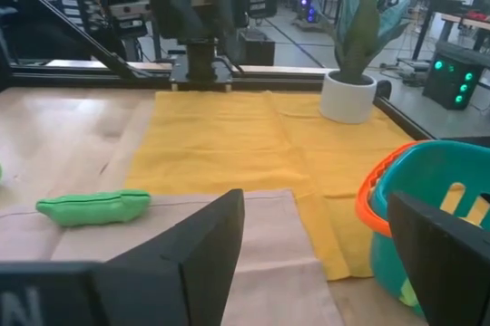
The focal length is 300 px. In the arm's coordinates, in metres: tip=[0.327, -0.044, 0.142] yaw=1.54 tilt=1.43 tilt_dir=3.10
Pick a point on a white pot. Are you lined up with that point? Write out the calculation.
White pot: at (346, 98)
Where the gripper would land if lowered vertically: below the image
Error right in the image ≈ 0.102 m
Error up in the image ≈ 0.425 m
Image right, in the arm's axes = (cos(yaw), sin(yaw)) = (cos(1.54), sin(1.54)) = (0.031, 1.000)
Image up, in the arm's axes = (-sin(yaw), cos(yaw)) = (-1.000, 0.031)
Move = error right * image right + error up * image up = 0.102 * (0.031, 1.000) + 0.425 * (-1.000, 0.031) = (-0.422, 0.115) m
Goal = tip + move = (0.327, -0.044) + (-0.422, 0.115) = (-0.095, 0.071) m
Length of the move = sqrt((-0.422)^2 + 0.115^2) = 0.437 m
Lined up (within 0.02 m)? 0.437 >= 0.02, so no
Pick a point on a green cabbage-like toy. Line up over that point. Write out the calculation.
Green cabbage-like toy: at (103, 207)
Where the gripper would land if lowered vertically: below the image
Error right in the image ≈ -0.172 m
Error up in the image ≈ 0.135 m
Image right, in the arm's axes = (cos(yaw), sin(yaw)) = (cos(1.54), sin(1.54)) = (0.031, 1.000)
Image up, in the arm's axes = (-sin(yaw), cos(yaw)) = (-1.000, 0.031)
Move = error right * image right + error up * image up = -0.172 * (0.031, 1.000) + 0.135 * (-1.000, 0.031) = (-0.140, -0.168) m
Goal = tip + move = (0.327, -0.044) + (-0.140, -0.168) = (0.187, -0.212) m
Length of the move = sqrt((-0.140)^2 + (-0.168)^2) = 0.219 m
Already lined up (within 0.02 m)? 0.219 >= 0.02, so no
